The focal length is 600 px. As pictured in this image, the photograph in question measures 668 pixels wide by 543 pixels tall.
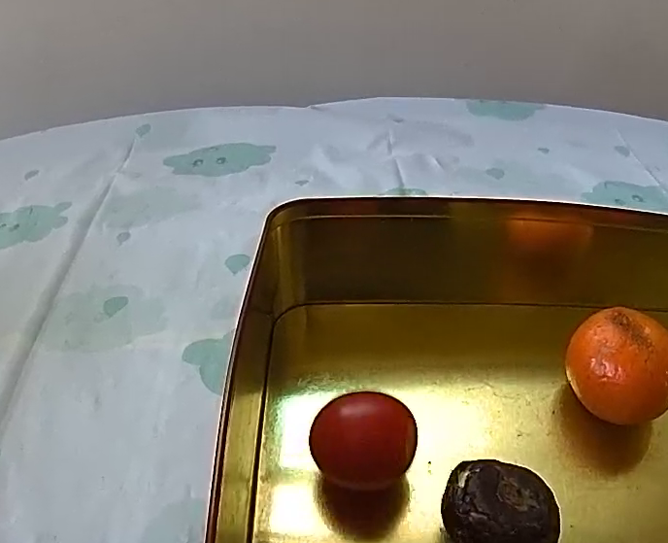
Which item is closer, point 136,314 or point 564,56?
point 136,314

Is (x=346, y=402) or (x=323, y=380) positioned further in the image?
(x=323, y=380)

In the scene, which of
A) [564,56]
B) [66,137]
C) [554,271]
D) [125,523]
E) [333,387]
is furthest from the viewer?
[564,56]

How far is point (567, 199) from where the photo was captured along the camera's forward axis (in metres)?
0.32

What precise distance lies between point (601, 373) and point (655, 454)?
1.51 inches

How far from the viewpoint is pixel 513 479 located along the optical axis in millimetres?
147

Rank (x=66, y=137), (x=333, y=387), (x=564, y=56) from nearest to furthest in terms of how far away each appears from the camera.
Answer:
(x=333, y=387) → (x=66, y=137) → (x=564, y=56)

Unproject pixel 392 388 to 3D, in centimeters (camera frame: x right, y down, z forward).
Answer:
(2.0, 4.0, 20.4)

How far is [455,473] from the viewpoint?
0.487 ft

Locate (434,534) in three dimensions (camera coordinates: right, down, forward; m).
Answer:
(0.029, 0.075, 0.157)

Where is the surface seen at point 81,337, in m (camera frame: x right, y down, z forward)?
(-0.106, 0.023, 0.234)

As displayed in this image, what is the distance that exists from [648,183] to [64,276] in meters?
0.34

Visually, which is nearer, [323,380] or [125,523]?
[125,523]

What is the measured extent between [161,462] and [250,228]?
5.54 inches

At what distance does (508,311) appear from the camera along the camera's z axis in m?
0.23

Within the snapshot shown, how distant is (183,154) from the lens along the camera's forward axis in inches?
14.54

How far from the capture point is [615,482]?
16.8 cm

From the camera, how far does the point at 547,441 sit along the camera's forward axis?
7.21 inches

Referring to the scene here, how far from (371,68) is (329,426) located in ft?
1.45

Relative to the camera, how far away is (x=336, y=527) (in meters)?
0.16

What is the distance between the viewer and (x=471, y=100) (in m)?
0.42

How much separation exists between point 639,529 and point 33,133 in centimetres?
46.9

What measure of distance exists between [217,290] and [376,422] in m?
0.12
